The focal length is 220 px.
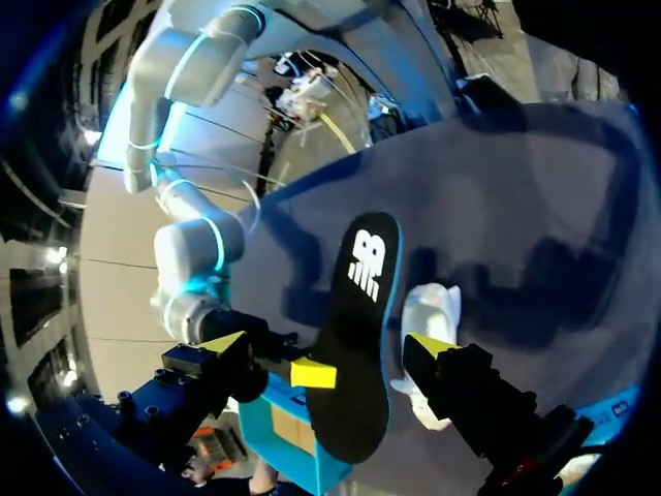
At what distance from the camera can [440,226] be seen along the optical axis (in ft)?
1.25

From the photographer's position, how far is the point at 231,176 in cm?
205.4

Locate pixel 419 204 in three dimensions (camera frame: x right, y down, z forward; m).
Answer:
(0.187, -0.101, 0.414)

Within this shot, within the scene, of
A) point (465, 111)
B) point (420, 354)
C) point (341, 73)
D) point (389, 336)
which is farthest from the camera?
point (341, 73)

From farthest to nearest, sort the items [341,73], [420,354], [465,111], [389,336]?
[341,73]
[465,111]
[389,336]
[420,354]

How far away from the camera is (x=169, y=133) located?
1.17 meters

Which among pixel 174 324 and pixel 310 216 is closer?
pixel 174 324

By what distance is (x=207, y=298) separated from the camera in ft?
0.91

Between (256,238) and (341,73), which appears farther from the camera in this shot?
(341,73)

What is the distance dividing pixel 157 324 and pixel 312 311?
6.129 feet

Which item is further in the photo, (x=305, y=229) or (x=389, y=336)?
(x=305, y=229)

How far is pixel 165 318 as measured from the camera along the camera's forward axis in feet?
0.89

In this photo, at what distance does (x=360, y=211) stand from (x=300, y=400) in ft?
1.61

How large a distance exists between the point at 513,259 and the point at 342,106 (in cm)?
200.2

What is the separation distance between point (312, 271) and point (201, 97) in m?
0.49

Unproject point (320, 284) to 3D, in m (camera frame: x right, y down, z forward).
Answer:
(-0.021, 0.082, 0.565)

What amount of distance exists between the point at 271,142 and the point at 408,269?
2595 millimetres

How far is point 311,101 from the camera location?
1808 mm

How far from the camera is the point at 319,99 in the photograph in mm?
1918

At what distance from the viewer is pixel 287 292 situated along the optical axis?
651mm

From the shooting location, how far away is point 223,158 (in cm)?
200.3

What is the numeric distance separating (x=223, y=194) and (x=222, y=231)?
1966 mm

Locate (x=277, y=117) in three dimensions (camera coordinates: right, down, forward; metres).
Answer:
(-0.629, -1.667, 2.256)
